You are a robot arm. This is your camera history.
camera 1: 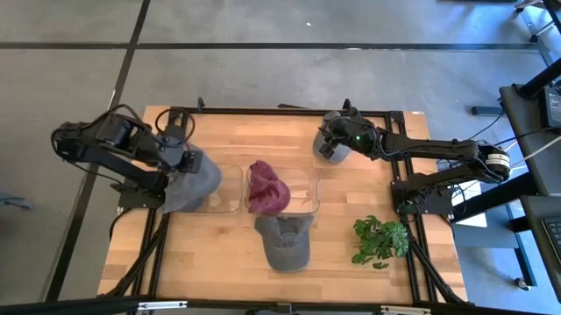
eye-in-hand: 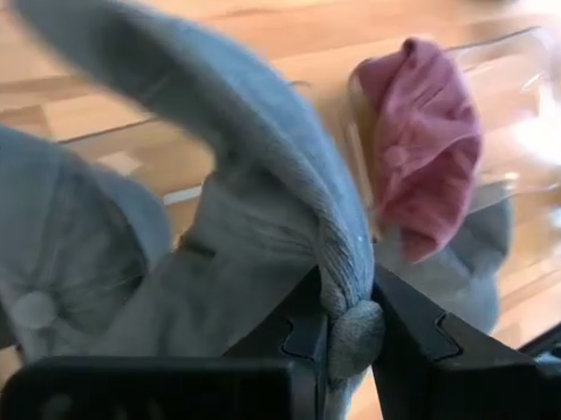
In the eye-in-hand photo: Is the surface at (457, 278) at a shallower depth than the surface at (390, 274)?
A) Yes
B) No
B) No
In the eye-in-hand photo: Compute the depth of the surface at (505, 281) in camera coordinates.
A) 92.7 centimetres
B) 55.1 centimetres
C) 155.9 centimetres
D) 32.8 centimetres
B) 55.1 centimetres
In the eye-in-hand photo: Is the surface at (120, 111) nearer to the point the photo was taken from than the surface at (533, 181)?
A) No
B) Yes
B) Yes
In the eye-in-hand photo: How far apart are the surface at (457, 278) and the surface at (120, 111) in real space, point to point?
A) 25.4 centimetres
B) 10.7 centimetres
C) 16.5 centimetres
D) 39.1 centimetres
D) 39.1 centimetres
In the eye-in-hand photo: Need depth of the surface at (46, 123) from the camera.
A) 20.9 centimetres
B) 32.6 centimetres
B) 32.6 centimetres
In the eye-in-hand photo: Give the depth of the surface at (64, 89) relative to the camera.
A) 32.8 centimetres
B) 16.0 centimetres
A) 32.8 centimetres
